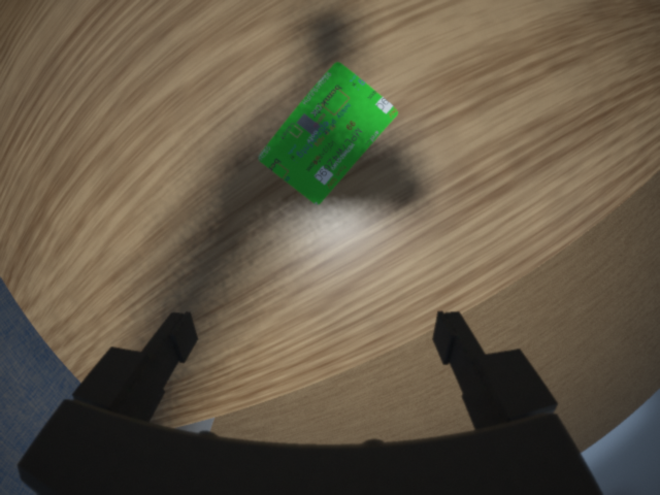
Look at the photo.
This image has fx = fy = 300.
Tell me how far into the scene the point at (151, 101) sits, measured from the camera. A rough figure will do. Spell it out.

Eighteen centimetres.

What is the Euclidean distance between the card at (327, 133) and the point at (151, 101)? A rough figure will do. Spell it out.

Thirteen centimetres.

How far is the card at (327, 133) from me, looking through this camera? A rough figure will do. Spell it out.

Nineteen centimetres.

